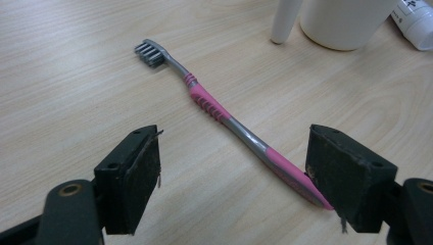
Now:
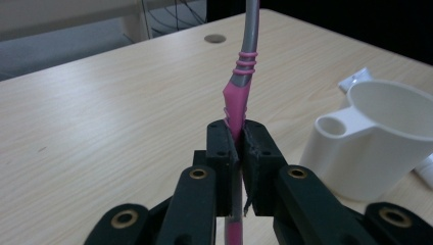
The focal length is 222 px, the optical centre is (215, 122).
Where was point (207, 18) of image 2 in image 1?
out of view
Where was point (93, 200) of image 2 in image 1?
[58, 31]
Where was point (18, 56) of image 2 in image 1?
out of view
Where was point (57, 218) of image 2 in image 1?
[17, 40]
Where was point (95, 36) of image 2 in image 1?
out of view
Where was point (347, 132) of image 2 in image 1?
out of view
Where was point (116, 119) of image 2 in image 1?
out of view
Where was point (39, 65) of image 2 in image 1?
out of view
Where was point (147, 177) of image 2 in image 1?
[119, 19]
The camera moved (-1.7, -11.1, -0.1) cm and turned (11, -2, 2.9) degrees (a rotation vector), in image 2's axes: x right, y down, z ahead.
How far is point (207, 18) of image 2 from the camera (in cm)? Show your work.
Match in image 1: out of view, so can't triangulate
Depth ~ 156.1 cm
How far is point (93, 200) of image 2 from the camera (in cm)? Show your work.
Match in image 1: (58, 31)
Lens distortion: small
Corrected for the turn = (58, 31) rotated by (-11, 2, -2.9) degrees = (74, 86)
Shift in y = 86 - 200 = -114 px
Pixels from centre = 86 - 122 = -36 px
Depth = (focal length * move down - pixels from centre * move ahead) / shift = (222 * (-11.1) - (-36) * (-0.1)) / (-114) = (-2464.2 - 3.6) / (-114) = -2467.8 / (-114) = 21.6 cm
